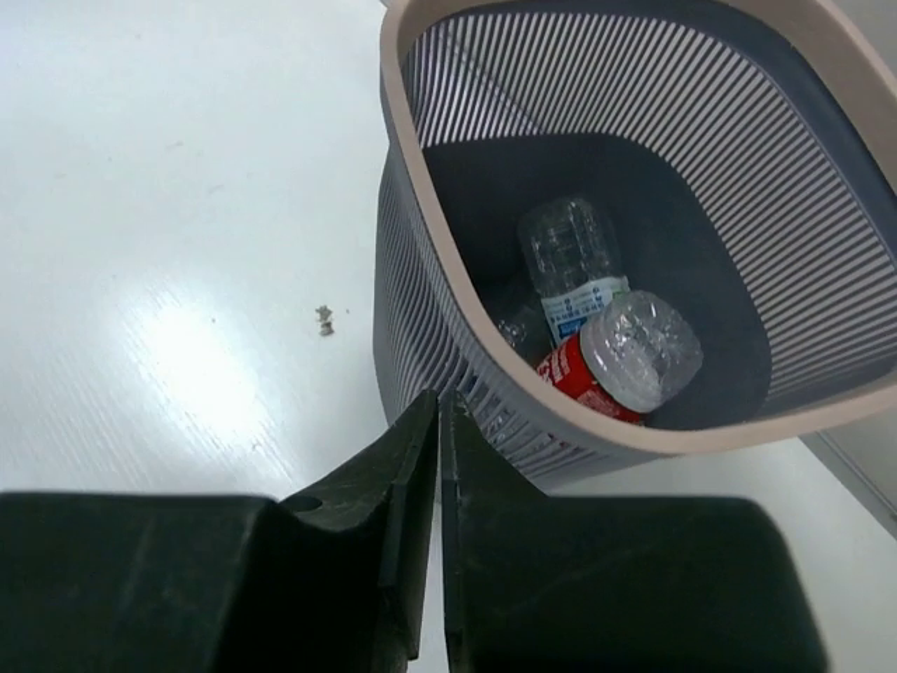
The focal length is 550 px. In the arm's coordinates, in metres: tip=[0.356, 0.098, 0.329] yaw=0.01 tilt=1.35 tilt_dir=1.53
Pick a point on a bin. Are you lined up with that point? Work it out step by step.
Bin: at (730, 126)
Going straight down, the gripper lands at: (356, 538)
Error right in the picture ≈ 0.191 m
Error up in the picture ≈ 0.219 m
Picture right, in the arm's axes = (cos(yaw), sin(yaw)) = (cos(0.01), sin(0.01)) = (1.000, 0.010)
Picture up, in the arm's axes = (-sin(yaw), cos(yaw)) = (-0.010, 1.000)
Move = error right × picture right + error up × picture up = 0.191 × (1.000, 0.010) + 0.219 × (-0.010, 1.000) = (0.189, 0.221) m
Target = tip + move = (0.356, 0.098) + (0.189, 0.221) = (0.545, 0.319) m
Distance to move = √(0.189² + 0.221²) = 0.291 m
Lined up (within 0.02 m)? 0.291 ≥ 0.02, so no
